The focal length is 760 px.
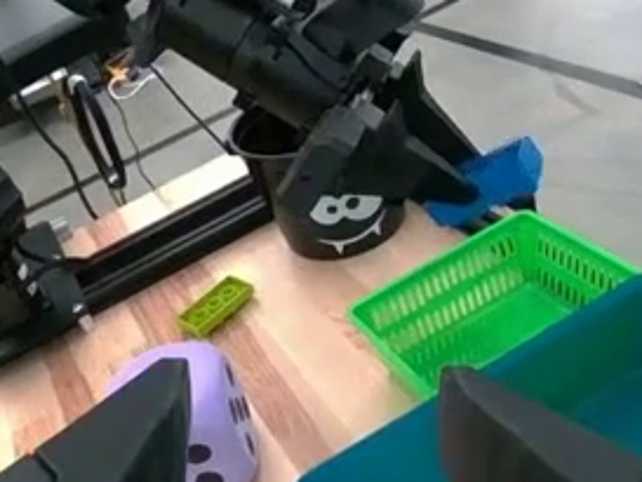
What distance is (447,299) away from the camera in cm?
54.8

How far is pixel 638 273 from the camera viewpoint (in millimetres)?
475

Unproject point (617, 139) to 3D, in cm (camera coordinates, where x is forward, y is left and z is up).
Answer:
(230.6, -84.8, 29.0)

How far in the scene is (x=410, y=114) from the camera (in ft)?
1.54

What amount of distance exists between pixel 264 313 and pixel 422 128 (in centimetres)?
23.2

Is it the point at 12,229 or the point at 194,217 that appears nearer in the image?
the point at 12,229

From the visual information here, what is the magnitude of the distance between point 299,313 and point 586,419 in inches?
9.35

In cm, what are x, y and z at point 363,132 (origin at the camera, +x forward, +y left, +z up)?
(40.6, -2.1, 5.6)

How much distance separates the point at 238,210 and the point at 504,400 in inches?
26.33

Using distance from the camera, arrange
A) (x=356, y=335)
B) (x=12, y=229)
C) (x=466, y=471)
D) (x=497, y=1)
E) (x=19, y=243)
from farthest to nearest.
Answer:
1. (x=497, y=1)
2. (x=19, y=243)
3. (x=12, y=229)
4. (x=356, y=335)
5. (x=466, y=471)

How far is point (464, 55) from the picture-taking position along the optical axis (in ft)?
9.97

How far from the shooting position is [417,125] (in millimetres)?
473

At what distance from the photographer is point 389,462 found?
419mm

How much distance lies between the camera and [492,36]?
310.4 cm

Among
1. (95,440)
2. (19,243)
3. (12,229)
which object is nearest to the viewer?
(95,440)

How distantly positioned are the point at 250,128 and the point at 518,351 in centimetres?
33.2

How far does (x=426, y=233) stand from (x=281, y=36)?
28.8cm

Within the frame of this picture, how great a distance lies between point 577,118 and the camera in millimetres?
2457

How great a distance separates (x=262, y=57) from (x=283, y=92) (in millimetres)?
22

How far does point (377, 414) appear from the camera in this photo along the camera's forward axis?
0.51 metres

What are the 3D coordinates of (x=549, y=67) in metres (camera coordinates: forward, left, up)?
(2.780, -0.790, 0.607)

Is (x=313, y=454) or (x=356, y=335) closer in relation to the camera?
(x=313, y=454)

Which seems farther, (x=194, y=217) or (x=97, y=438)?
(x=194, y=217)
